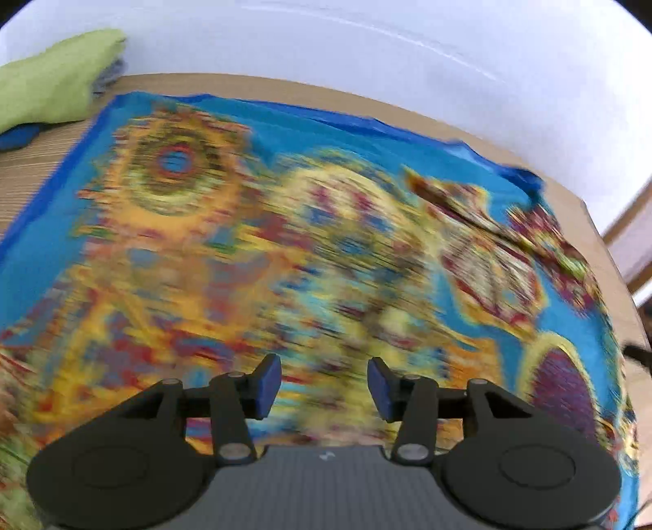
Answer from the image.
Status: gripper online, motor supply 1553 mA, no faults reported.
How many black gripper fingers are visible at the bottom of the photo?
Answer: Two fingers
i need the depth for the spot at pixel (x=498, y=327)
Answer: 30.6 cm
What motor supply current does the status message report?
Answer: The reported motor supply current is 1553 mA.
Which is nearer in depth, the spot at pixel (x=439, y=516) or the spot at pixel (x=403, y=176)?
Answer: the spot at pixel (x=439, y=516)
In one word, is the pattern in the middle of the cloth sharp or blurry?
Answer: Blurry
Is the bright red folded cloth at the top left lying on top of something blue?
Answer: The folded cloth at the top left is light green, not red, and there is something blue beneath it.
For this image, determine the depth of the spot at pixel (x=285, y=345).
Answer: 23.9 cm
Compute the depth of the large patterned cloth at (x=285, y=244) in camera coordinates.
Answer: 28.8 cm
